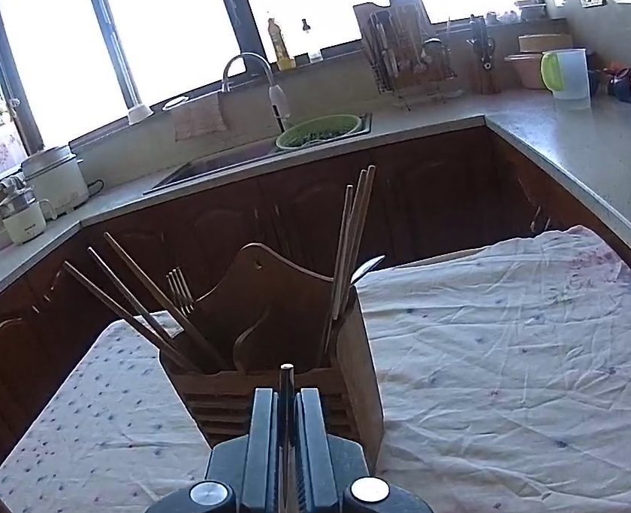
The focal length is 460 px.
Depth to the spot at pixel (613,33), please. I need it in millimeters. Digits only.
1170
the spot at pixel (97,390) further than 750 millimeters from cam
No
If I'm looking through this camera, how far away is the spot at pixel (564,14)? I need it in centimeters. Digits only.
152
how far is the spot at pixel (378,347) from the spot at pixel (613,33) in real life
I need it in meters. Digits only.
1.42
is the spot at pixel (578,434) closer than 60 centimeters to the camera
Yes
